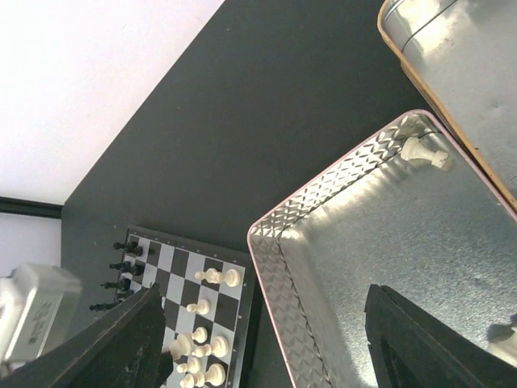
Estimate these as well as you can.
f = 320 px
[request] Is the black-and-silver checked chessboard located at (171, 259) sitting left or right of the fingertips? Answer in JSON.
[reply] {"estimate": "left"}
[request] How far away along the pointing direction is the black-and-silver checked chessboard from the gripper fingertips? [inches] Answer in JSON.
[reply] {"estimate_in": 10.0}
